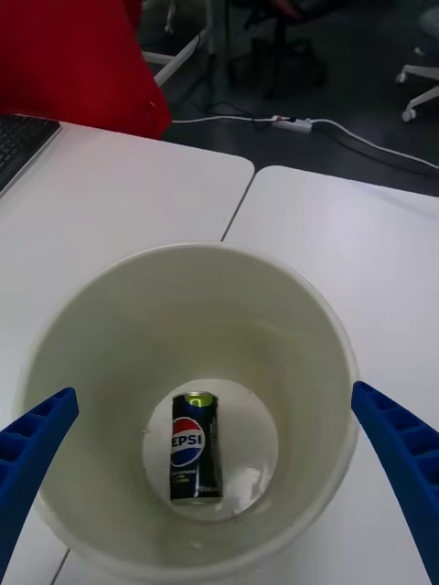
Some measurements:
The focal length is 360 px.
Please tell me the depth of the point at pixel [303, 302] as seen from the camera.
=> 25.3 cm or so.
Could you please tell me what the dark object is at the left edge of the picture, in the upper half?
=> It is part of a black keyboard.
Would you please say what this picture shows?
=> The picture shows a dark Pepsi can lying inside a round, off-white container on a white tabletop, with blue gripper fingers at either side.
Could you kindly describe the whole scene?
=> A round, off-white container with a dark Pepsi can inside sits on white tabletops, between two blue gripper fingers. Part of a black keyboard and a large red object are at the upper left. Beyond the tables, a white power strip with a cable and parts of office chairs can be seen over a dark floor.
